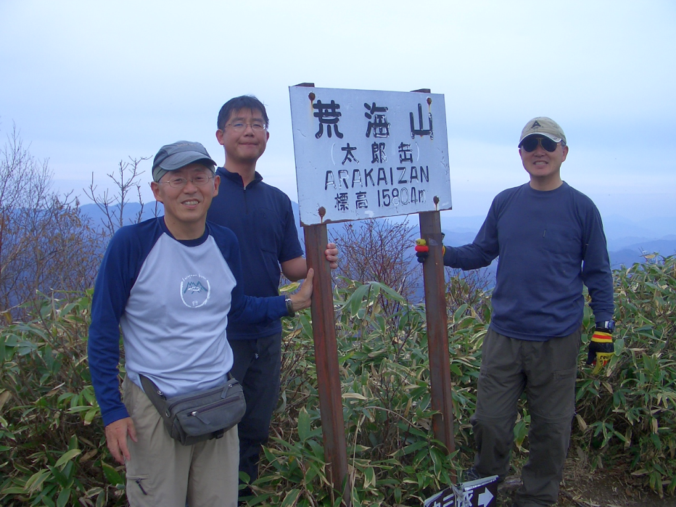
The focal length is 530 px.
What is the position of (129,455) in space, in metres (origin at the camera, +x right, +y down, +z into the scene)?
(-0.71, 0.69, 1.80)

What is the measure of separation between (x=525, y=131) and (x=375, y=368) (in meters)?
1.70

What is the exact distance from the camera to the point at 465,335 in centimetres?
375

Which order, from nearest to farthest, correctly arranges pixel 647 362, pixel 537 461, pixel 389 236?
1. pixel 537 461
2. pixel 647 362
3. pixel 389 236

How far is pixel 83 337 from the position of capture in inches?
112

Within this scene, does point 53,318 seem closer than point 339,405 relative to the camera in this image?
No

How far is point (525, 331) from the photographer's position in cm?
274

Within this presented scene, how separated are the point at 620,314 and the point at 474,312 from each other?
42.2 inches

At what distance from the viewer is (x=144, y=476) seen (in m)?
1.86

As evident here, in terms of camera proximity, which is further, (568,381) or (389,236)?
(389,236)

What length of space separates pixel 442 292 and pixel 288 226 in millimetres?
864

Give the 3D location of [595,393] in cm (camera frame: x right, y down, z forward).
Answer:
(164, 89, 337)

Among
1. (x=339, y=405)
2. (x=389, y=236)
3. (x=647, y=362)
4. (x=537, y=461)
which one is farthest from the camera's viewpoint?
(x=389, y=236)

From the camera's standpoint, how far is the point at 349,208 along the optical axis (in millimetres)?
2355

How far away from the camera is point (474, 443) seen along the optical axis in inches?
127

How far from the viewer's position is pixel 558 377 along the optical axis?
2738mm

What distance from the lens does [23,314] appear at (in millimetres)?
4137

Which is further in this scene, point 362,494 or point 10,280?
point 10,280

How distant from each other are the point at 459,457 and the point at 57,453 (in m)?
2.18

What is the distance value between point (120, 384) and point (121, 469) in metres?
0.45

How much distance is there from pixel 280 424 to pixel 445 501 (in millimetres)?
965

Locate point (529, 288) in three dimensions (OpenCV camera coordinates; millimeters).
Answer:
(993, 179, 2742)

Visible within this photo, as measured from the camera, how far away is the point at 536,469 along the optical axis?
2871 mm
